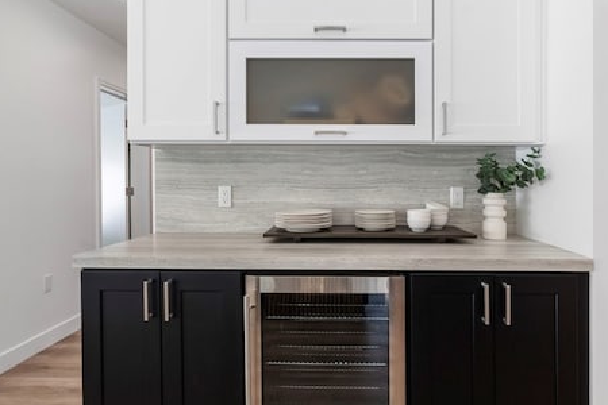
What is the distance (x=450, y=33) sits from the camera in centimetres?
182

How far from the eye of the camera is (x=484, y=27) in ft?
5.93

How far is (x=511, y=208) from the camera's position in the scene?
219 centimetres

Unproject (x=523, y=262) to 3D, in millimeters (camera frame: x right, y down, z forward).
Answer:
(775, 211, 1474)

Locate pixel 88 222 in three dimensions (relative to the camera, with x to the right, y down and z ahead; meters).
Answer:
(-1.90, 0.17, 3.98)

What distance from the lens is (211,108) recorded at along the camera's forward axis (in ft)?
6.35

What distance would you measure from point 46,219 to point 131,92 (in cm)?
200

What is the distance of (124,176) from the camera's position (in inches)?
192

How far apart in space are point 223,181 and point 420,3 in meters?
1.31

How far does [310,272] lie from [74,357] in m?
2.43

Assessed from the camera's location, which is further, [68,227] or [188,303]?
[68,227]

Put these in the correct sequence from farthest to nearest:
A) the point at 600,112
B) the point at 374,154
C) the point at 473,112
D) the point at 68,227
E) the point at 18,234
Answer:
the point at 68,227 → the point at 18,234 → the point at 374,154 → the point at 473,112 → the point at 600,112

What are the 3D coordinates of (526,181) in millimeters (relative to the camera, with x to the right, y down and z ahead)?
(1049, -99, 1956)

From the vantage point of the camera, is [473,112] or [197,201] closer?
[473,112]

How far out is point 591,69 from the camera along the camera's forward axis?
144 centimetres

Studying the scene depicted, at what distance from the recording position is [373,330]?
1.60m

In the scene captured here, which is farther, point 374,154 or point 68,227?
point 68,227

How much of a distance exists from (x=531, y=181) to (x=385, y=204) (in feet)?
2.35

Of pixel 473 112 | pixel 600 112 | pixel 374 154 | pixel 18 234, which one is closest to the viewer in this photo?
pixel 600 112

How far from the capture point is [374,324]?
1596mm

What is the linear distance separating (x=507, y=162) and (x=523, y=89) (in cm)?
47

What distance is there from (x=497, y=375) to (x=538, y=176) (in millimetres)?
879

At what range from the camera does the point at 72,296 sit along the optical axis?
3780mm
